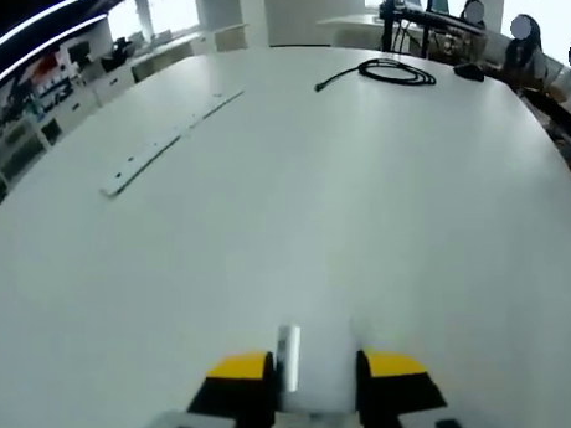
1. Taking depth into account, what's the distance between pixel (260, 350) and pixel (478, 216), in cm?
Approx. 20 cm
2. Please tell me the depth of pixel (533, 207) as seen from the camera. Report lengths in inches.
Approx. 7 in
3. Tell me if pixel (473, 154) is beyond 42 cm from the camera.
No
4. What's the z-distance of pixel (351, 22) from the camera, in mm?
Approx. 1692 mm
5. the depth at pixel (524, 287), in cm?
Approx. 13 cm
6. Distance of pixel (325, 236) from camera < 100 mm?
No
